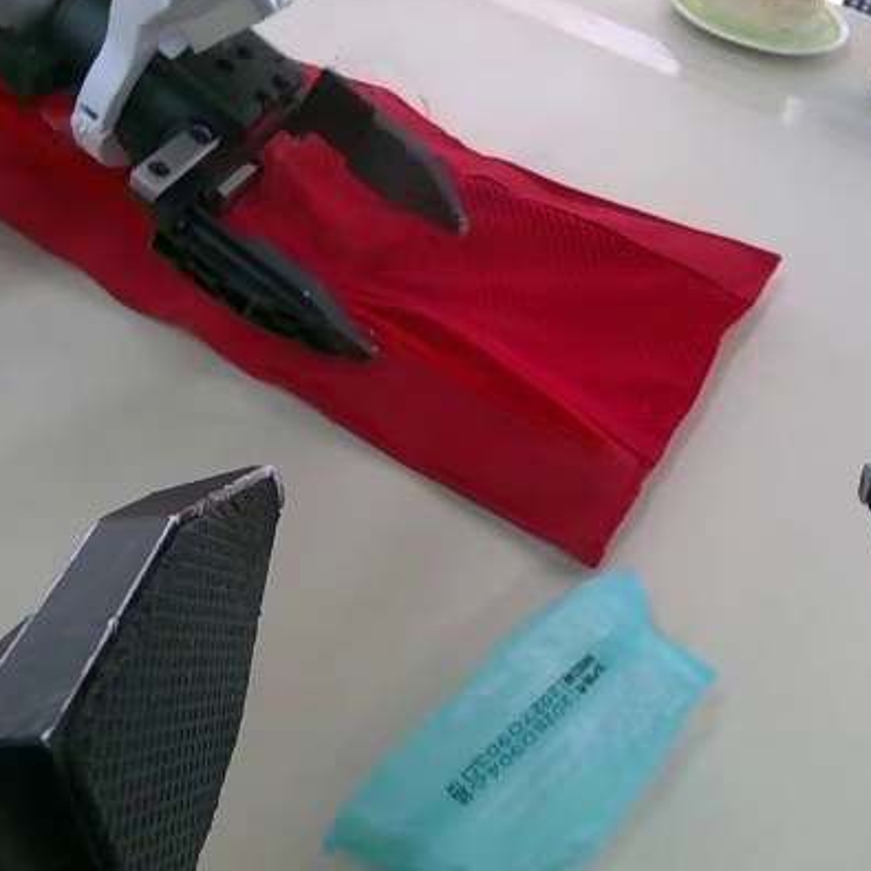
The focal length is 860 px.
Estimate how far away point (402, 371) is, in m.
0.295
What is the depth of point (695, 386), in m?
0.315
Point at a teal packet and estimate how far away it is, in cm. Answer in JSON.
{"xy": [512, 783], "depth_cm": 20.1}
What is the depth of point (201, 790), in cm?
7.5
